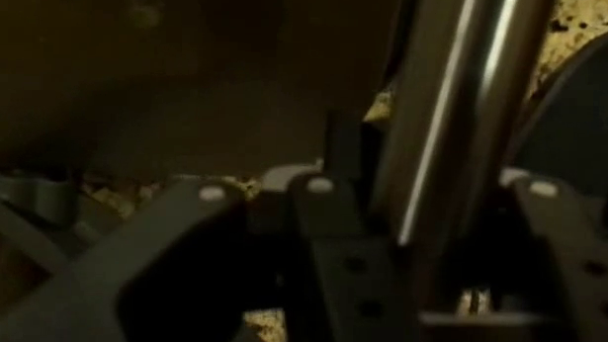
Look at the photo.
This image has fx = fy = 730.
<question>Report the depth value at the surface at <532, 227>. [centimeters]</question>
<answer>11.6</answer>
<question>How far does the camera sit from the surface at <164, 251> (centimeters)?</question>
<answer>10.8</answer>
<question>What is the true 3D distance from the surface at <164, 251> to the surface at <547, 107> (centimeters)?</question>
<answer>32.6</answer>
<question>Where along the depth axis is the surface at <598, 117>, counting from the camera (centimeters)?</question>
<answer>40.0</answer>
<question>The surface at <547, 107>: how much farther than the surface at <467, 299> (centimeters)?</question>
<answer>26.2</answer>
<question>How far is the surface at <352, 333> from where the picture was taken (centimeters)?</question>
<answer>8.6</answer>
